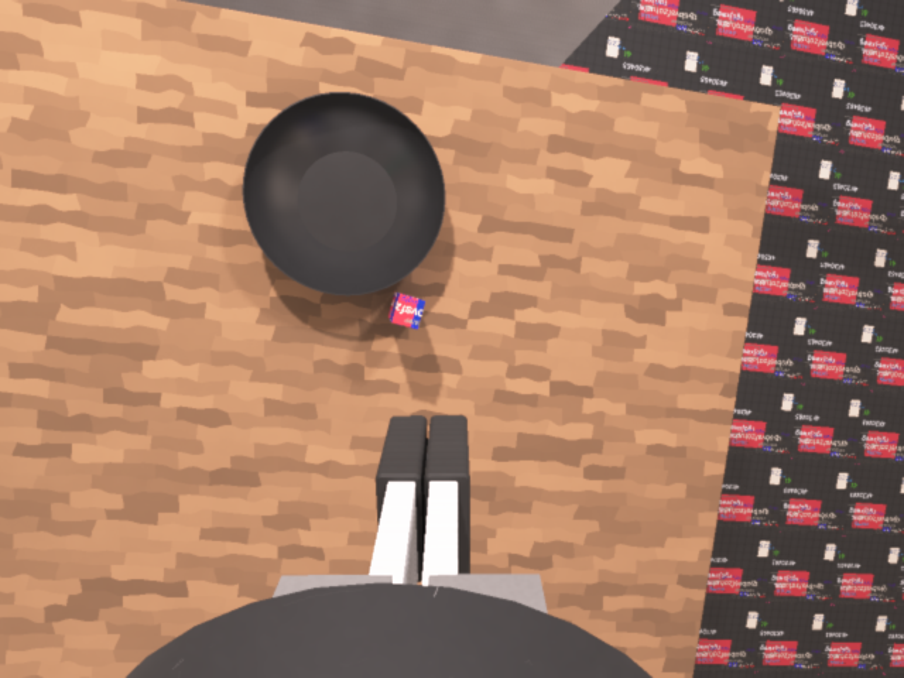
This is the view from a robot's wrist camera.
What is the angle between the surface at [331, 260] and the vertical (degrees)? 52°.
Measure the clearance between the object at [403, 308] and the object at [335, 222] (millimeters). 7 mm.
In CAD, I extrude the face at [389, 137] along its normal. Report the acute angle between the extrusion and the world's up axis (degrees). 43°.
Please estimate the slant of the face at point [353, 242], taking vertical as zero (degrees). 90°.
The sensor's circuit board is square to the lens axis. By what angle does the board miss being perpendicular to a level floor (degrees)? 80°.
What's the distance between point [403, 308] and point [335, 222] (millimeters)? 107 mm.
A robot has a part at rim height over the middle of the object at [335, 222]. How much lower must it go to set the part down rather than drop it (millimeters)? 37 mm.
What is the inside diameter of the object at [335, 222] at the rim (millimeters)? 146 mm.
